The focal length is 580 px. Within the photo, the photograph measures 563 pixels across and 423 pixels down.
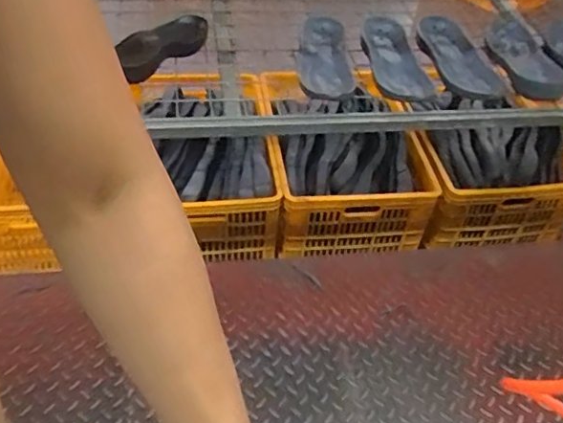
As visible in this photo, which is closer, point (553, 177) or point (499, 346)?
point (499, 346)

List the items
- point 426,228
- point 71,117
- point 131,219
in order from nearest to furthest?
point 71,117 < point 131,219 < point 426,228

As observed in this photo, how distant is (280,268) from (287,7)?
26.74 inches

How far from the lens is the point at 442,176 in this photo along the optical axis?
1.687m

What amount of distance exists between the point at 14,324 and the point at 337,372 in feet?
2.139

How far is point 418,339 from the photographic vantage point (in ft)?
3.878

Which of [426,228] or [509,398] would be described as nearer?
[509,398]

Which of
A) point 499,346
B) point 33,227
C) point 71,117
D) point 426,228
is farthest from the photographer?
point 426,228

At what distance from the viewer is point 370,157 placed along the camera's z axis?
1.697m

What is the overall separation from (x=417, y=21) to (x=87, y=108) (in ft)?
4.088

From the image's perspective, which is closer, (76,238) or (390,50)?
(76,238)

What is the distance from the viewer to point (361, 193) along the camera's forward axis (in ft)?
5.318

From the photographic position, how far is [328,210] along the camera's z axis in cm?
162.1

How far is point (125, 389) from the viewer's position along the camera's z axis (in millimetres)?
1072

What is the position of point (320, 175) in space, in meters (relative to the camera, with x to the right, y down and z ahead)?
(0.112, -0.103, 1.655)

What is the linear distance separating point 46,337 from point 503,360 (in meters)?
0.918

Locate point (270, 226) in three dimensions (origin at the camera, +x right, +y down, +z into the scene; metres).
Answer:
(-0.032, 0.041, 1.607)

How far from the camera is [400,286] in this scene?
127.8 centimetres

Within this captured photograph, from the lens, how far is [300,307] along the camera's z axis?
1.228 metres

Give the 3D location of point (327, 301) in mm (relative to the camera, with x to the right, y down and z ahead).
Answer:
(98, 194, 1237)

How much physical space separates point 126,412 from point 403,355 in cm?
54.4

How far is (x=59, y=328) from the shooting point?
117.6 cm

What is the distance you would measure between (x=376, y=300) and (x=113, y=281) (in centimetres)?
100.5
